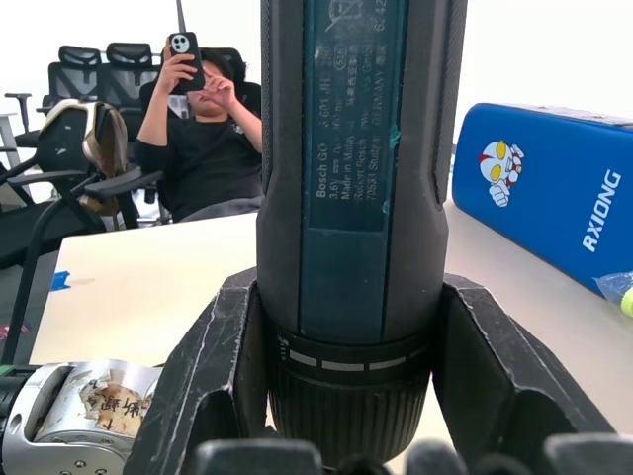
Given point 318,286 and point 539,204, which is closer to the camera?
point 318,286

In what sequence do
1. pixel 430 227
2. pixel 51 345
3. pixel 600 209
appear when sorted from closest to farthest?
pixel 430 227 → pixel 51 345 → pixel 600 209

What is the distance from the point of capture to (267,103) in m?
0.067

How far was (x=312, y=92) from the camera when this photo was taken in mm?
61

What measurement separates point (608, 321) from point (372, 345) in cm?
47.7

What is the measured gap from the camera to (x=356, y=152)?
6.2 centimetres

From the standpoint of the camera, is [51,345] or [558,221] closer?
[51,345]

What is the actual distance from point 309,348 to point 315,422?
0.060 ft

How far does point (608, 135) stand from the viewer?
1.475 ft

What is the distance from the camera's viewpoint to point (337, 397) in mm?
74

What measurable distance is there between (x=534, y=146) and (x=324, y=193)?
1.899ft

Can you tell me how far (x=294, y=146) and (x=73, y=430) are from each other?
0.601ft

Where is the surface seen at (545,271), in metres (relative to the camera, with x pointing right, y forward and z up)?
(0.304, 0.521, -0.052)

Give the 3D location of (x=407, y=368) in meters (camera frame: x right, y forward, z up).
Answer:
(0.017, 0.075, -0.026)

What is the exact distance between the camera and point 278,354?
3.01 inches

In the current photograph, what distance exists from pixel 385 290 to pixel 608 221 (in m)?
0.505

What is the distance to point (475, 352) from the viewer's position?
64 mm

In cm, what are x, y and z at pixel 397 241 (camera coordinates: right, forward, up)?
(1.3, 6.5, -0.1)

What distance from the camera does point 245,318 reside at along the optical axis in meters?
0.068

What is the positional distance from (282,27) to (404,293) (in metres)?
0.048

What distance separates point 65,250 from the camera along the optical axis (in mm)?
519

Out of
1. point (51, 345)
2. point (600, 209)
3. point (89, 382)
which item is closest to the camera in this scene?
point (89, 382)

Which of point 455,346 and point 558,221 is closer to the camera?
point 455,346
